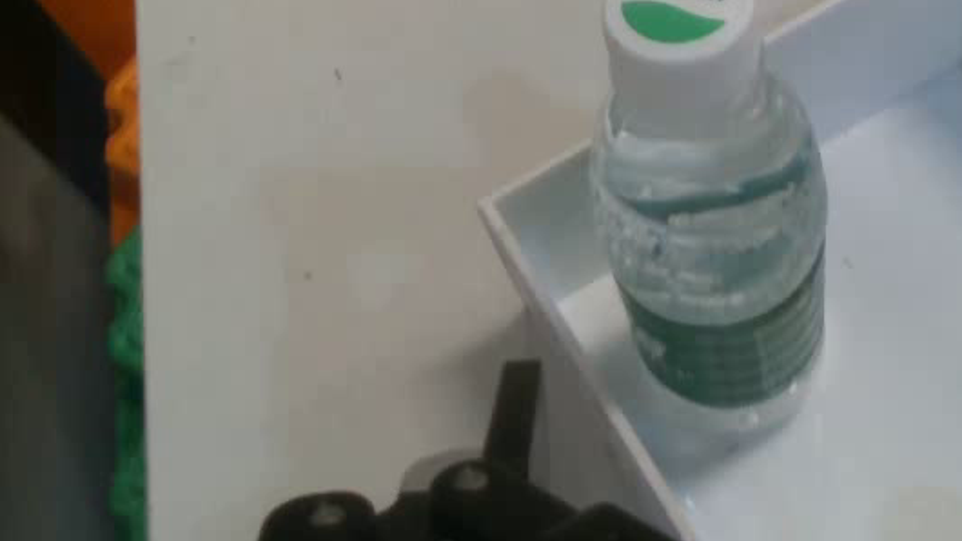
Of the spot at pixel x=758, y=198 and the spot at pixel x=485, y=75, the spot at pixel x=485, y=75 is lower.
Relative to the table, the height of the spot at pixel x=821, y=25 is 7 centimetres.
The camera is 35 centimetres above the table.
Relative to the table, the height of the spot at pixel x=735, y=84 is 17 centimetres.
